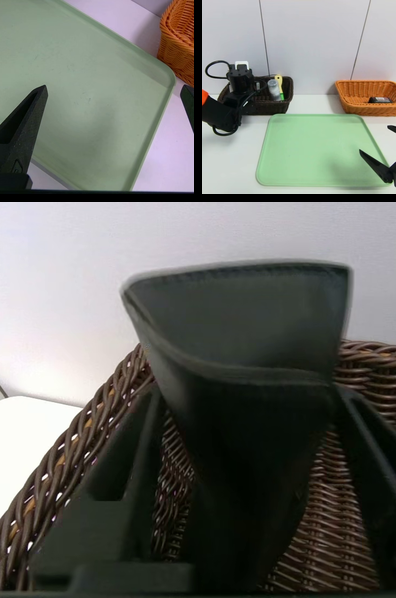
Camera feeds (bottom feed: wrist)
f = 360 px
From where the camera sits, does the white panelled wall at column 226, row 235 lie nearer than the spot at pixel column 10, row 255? Yes
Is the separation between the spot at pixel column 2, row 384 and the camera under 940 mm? Yes
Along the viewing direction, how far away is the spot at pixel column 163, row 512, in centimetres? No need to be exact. 22 cm
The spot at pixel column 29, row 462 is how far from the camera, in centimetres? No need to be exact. 32 cm
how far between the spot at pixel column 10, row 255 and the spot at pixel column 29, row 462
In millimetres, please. 168 mm
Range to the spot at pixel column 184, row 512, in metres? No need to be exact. 0.24 m
